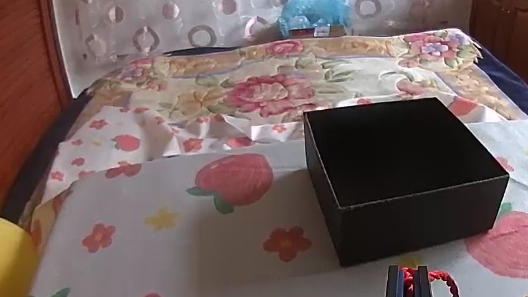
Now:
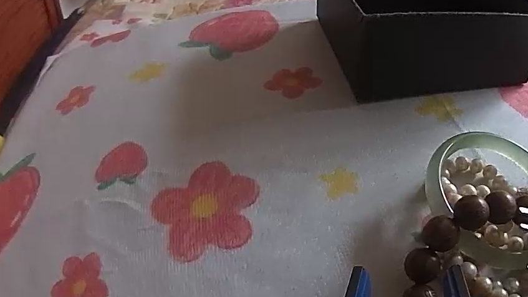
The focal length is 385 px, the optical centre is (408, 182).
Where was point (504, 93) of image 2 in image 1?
[469, 244]
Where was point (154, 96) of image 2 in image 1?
[170, 248]
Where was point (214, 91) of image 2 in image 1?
[221, 249]
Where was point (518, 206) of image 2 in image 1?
out of view
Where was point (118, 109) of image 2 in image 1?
[139, 257]
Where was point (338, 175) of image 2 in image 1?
out of view
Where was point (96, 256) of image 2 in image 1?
out of view
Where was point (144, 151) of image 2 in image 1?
out of view
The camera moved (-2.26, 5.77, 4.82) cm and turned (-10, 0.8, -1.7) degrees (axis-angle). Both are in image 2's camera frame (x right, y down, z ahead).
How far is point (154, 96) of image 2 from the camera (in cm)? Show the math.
Match in image 1: (170, 248)
Lens distortion: too large to triangulate
Estimated depth ≈ 20.7 cm
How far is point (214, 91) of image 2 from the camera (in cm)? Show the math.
Match in image 1: (221, 249)
Lens distortion: too large to triangulate
Estimated depth ≈ 21.6 cm
